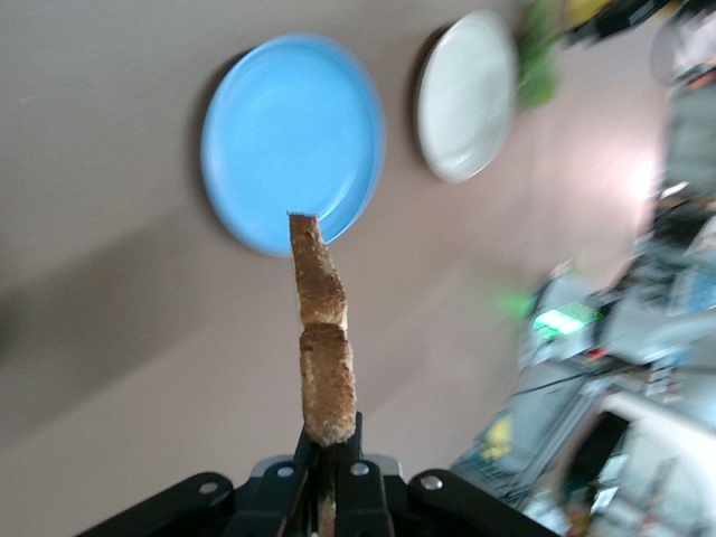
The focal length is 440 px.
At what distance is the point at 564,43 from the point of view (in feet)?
2.387

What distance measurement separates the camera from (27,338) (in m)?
0.326

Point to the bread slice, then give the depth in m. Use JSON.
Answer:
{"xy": [322, 336], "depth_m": 0.133}

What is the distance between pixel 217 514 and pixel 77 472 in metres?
0.370

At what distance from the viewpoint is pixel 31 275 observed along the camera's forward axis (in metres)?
0.316

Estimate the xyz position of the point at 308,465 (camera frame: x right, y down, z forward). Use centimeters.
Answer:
(-1.5, 5.5, 12.4)

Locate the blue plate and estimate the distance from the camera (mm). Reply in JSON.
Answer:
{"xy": [292, 141], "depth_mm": 421}

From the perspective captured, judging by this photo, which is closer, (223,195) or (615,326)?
(223,195)

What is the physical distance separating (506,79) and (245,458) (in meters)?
0.615

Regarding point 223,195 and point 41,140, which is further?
point 223,195

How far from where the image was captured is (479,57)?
1.893 ft

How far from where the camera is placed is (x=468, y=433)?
0.949 meters

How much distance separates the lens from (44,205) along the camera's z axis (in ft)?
1.014

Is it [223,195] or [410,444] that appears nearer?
[223,195]

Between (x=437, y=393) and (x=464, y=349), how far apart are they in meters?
0.096

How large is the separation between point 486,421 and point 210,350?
762 millimetres

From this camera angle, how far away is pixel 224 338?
0.447 meters

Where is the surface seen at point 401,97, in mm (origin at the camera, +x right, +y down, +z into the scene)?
(47, -208, 513)

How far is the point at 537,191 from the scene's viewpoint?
2.708ft
